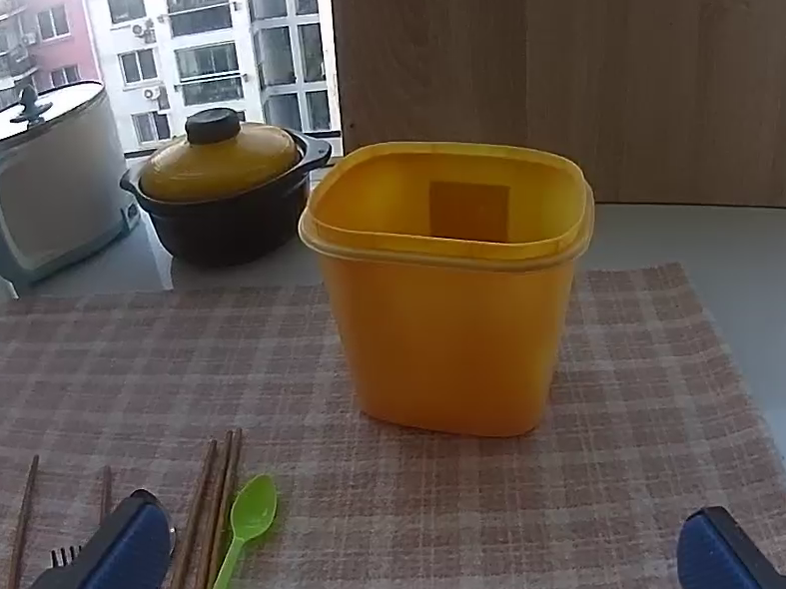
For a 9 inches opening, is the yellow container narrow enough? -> yes
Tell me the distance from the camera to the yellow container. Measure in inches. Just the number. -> 11.8
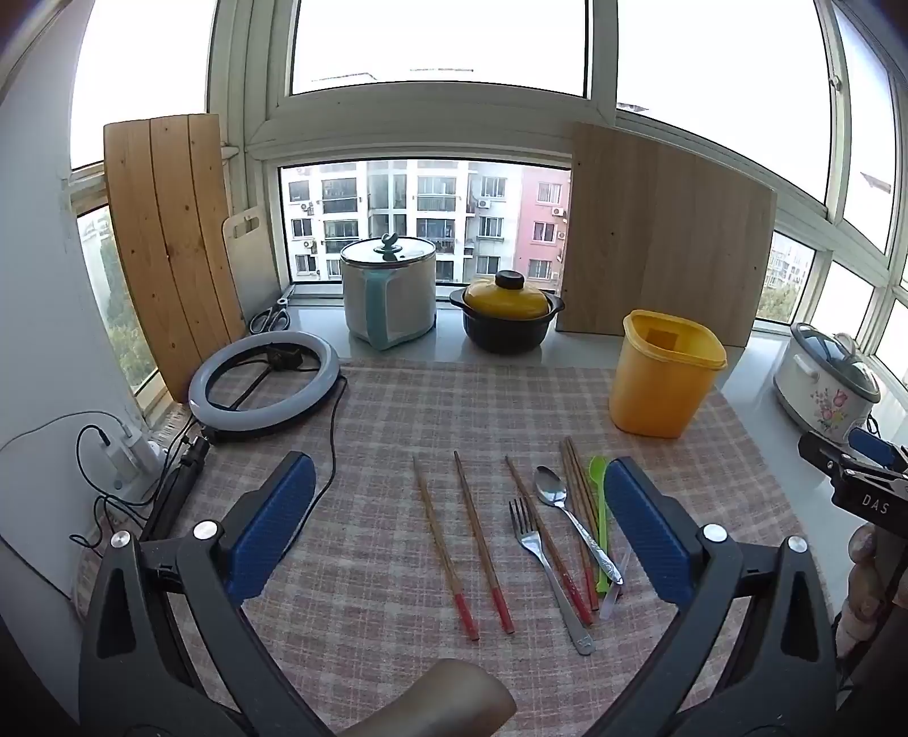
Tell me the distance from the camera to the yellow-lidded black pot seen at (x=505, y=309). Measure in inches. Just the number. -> 21.6
